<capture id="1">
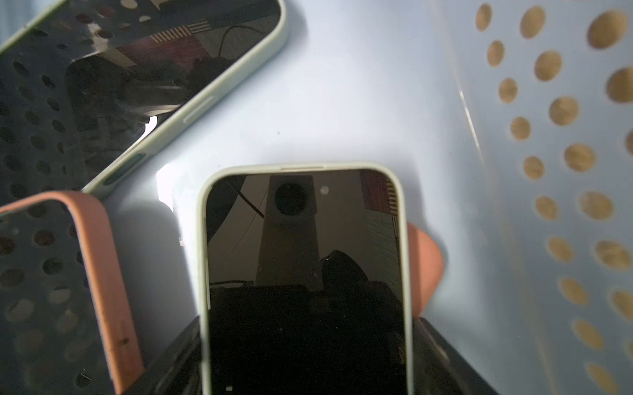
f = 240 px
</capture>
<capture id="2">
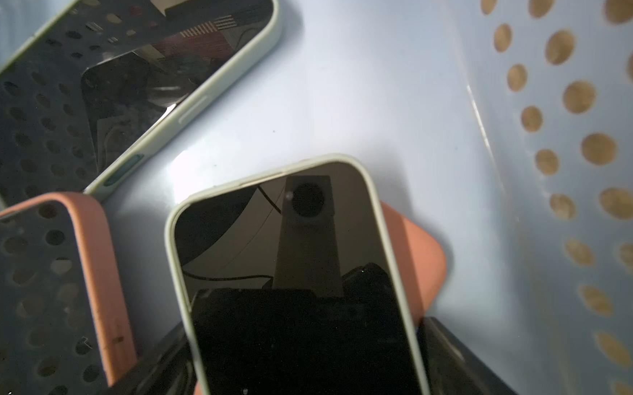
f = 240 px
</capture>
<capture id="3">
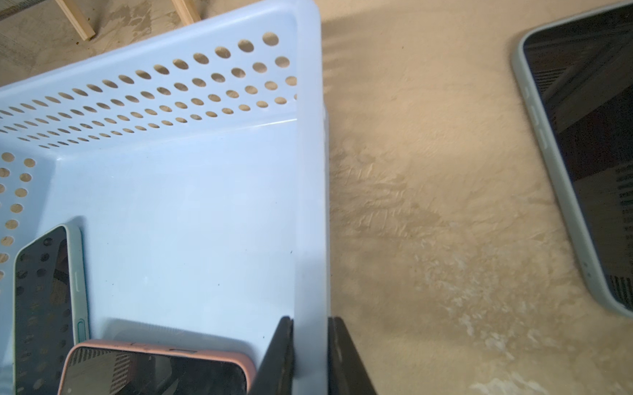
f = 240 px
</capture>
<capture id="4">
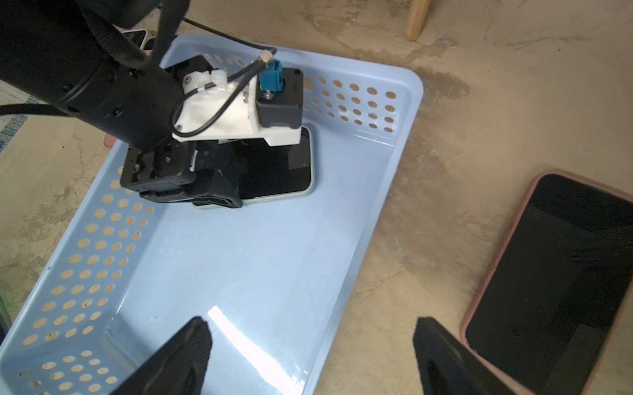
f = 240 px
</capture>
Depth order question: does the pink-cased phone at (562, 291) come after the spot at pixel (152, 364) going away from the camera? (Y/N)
Y
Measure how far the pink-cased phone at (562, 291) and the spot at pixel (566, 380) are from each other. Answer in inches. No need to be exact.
2 inches
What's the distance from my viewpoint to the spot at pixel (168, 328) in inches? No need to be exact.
10 inches
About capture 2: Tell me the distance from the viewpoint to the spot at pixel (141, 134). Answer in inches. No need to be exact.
4 inches
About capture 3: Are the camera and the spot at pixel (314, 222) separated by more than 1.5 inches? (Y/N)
Y
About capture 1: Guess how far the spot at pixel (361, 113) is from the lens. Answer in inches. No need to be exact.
4 inches
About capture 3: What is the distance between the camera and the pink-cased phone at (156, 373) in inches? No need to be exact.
6 inches
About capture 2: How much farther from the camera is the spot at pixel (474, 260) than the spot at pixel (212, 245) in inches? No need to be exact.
1 inch
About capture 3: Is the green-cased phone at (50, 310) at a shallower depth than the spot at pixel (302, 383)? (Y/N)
N
